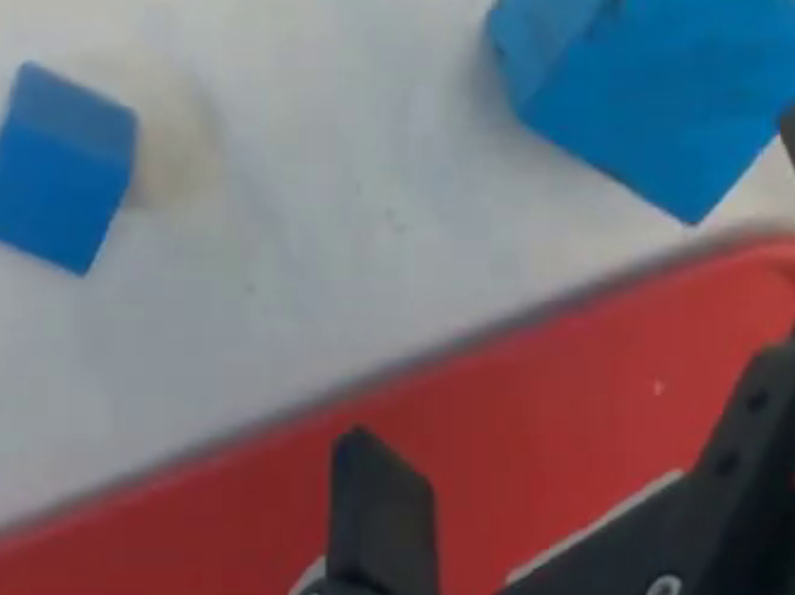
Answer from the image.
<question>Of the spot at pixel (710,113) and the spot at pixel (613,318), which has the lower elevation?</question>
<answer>spot at pixel (613,318)</answer>
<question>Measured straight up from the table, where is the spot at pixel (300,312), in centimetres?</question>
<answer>0.0</answer>
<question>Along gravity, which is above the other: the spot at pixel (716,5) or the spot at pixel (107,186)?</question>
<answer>spot at pixel (716,5)</answer>
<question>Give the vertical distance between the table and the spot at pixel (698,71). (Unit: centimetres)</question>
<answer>5.0</answer>
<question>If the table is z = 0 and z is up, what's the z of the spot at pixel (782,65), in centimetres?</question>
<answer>4.9</answer>
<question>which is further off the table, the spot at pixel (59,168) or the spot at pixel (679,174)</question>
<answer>spot at pixel (679,174)</answer>
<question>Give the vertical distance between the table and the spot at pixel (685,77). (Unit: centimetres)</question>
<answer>5.0</answer>
